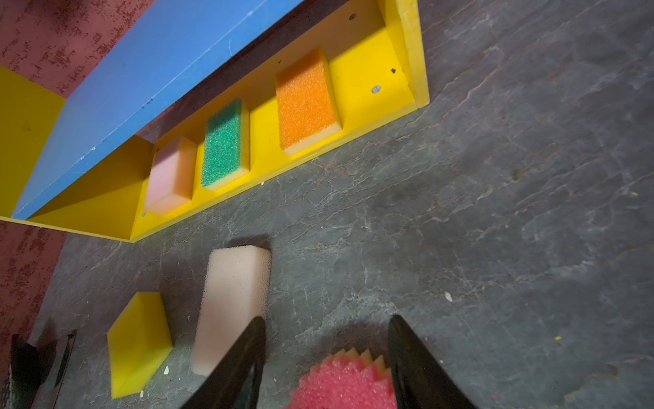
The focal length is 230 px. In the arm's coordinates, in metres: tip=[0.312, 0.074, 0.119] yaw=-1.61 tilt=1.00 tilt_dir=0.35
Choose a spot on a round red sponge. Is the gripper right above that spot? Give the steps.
Round red sponge: at (344, 384)
Spot straight below the gripper: (389, 319)
Gap right in the image ≈ -0.023 m
Gap up in the image ≈ -0.034 m
Image right, in the arm's axes = (cos(yaw), sin(yaw)) = (cos(-1.61), sin(-1.61)) = (-0.039, -0.999)
Image up, in the arm's axes = (-sin(yaw), cos(yaw)) = (0.999, -0.039)
Move = gap right × image right + gap up × image up = -0.023 × (-0.039, -0.999) + (-0.034) × (0.999, -0.039) = (-0.033, 0.024) m
Target = tip + move = (0.312, 0.074) + (-0.033, 0.024) = (0.279, 0.098) m
Length of the move = √((-0.033)² + 0.024²) = 0.041 m
Lined up (within 0.02 m)? 0.041 ≥ 0.02, so no
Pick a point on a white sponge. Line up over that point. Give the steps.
White sponge: at (232, 307)
Spot straight below the gripper: (389, 319)
Gap right in the image ≈ -0.143 m
Gap up in the image ≈ 0.009 m
Image right, in the arm's axes = (cos(yaw), sin(yaw)) = (cos(-1.61), sin(-1.61)) = (-0.039, -0.999)
Image up, in the arm's axes = (-sin(yaw), cos(yaw)) = (0.999, -0.039)
Move = gap right × image right + gap up × image up = -0.143 × (-0.039, -0.999) + 0.009 × (0.999, -0.039) = (0.015, 0.143) m
Target = tip + move = (0.312, 0.074) + (0.015, 0.143) = (0.327, 0.217) m
Length of the move = √(0.015² + 0.143²) = 0.144 m
Lined up before moving (within 0.02 m)? 0.144 ≥ 0.02, so no
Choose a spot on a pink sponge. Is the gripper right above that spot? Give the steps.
Pink sponge: at (169, 174)
Spot straight below the gripper: (389, 319)
Gap right in the image ≈ -0.287 m
Gap up in the image ≈ 0.178 m
Image right, in the arm's axes = (cos(yaw), sin(yaw)) = (cos(-1.61), sin(-1.61)) = (-0.039, -0.999)
Image up, in the arm's axes = (-sin(yaw), cos(yaw)) = (0.999, -0.039)
Move = gap right × image right + gap up × image up = -0.287 × (-0.039, -0.999) + 0.178 × (0.999, -0.039) = (0.189, 0.280) m
Target = tip + move = (0.312, 0.074) + (0.189, 0.280) = (0.501, 0.354) m
Length of the move = √(0.189² + 0.280²) = 0.338 m
Lined up (within 0.02 m)? 0.338 ≥ 0.02, so no
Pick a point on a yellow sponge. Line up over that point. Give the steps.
Yellow sponge: at (140, 341)
Spot straight below the gripper: (389, 319)
Gap right in the image ≈ -0.285 m
Gap up in the image ≈ -0.024 m
Image right, in the arm's axes = (cos(yaw), sin(yaw)) = (cos(-1.61), sin(-1.61)) = (-0.039, -0.999)
Image up, in the arm's axes = (-sin(yaw), cos(yaw)) = (0.999, -0.039)
Move = gap right × image right + gap up × image up = -0.285 × (-0.039, -0.999) + (-0.024) × (0.999, -0.039) = (-0.013, 0.286) m
Target = tip + move = (0.312, 0.074) + (-0.013, 0.286) = (0.299, 0.360) m
Length of the move = √((-0.013)² + 0.286²) = 0.286 m
Lined up before moving (within 0.02 m)? 0.286 ≥ 0.02, so no
